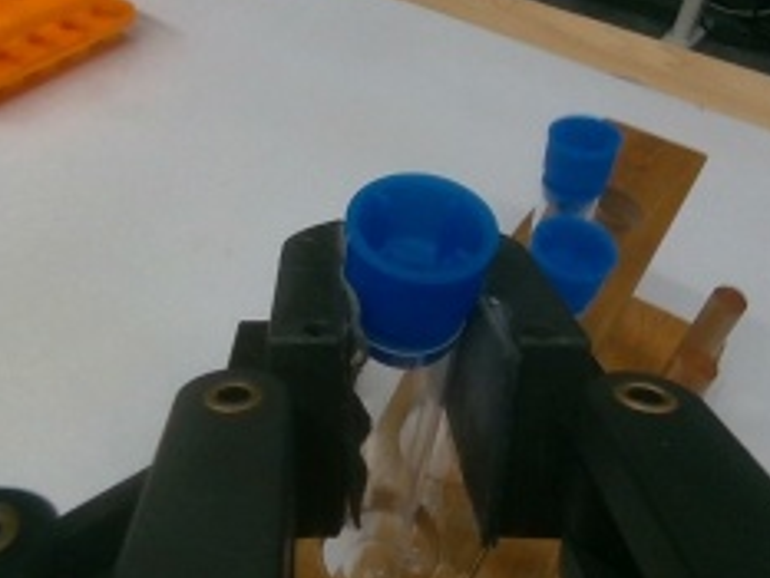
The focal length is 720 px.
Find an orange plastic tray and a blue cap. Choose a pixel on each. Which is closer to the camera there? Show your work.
Orange plastic tray: pixel (38, 8), depth ≈ 37.2 cm
Blue cap: pixel (421, 226), depth ≈ 9.2 cm
Depths: 9.2 < 37.2
Closer: blue cap
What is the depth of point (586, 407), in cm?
7.0
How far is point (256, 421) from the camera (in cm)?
6.6
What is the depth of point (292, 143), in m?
0.367
